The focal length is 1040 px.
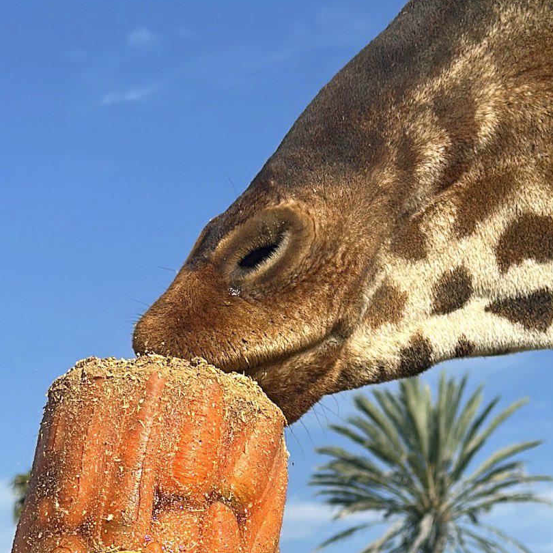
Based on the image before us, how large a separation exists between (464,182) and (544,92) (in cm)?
35

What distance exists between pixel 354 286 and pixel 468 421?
96.6 ft

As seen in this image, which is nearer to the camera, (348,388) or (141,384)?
(141,384)

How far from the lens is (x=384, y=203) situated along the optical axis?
2623mm

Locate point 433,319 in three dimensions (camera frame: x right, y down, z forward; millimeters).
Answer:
(410, 112, 2699)

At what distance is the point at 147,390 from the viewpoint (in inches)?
65.8

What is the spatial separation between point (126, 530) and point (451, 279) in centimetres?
137

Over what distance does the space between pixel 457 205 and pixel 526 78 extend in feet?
1.36

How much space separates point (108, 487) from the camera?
1623 mm

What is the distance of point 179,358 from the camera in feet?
6.84

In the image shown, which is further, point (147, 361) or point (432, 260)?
point (432, 260)

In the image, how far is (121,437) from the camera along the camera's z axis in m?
1.66

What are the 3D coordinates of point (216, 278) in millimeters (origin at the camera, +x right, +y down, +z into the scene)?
(-132, 6, 2316)

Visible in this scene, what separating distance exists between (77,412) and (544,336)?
5.21ft

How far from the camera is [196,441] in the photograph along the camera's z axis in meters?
1.66

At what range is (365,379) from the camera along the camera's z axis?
2549mm

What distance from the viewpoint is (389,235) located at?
2.63 metres

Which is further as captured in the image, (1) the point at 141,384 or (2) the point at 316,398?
(2) the point at 316,398

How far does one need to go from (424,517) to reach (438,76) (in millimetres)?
28859

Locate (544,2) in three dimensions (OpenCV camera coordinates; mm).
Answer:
(741, -758, 2858)

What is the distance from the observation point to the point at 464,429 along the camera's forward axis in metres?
31.0
